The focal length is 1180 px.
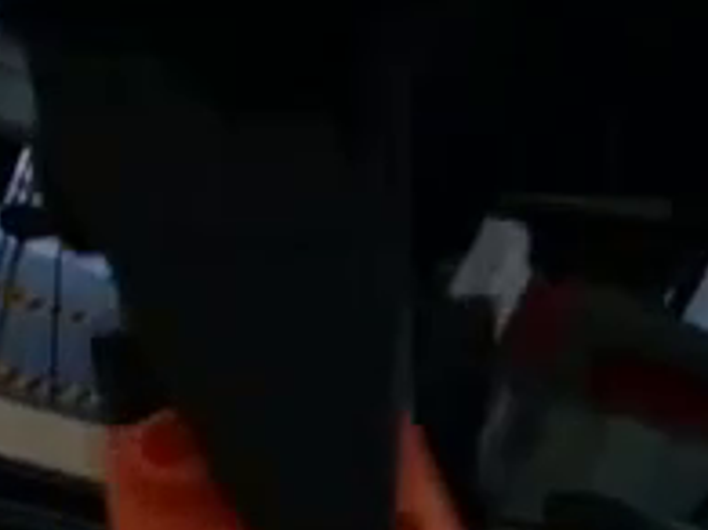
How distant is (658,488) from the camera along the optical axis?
3639 mm

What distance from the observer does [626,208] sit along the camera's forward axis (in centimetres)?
20.4

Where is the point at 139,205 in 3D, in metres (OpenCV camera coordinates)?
(-0.023, -0.006, 0.123)

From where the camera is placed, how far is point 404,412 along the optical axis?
11.2 cm

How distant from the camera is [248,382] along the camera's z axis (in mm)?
110

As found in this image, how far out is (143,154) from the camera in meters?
0.127

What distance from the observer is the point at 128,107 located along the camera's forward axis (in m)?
0.132

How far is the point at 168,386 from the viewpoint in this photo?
11.3cm

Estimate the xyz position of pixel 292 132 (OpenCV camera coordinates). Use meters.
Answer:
(-0.007, -0.014, 0.130)

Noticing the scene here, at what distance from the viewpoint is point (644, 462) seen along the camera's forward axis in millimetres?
3586

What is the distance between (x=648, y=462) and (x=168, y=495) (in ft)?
11.889

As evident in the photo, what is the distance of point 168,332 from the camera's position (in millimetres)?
114

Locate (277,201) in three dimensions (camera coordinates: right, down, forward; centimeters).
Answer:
(-0.8, -0.7, 12.4)
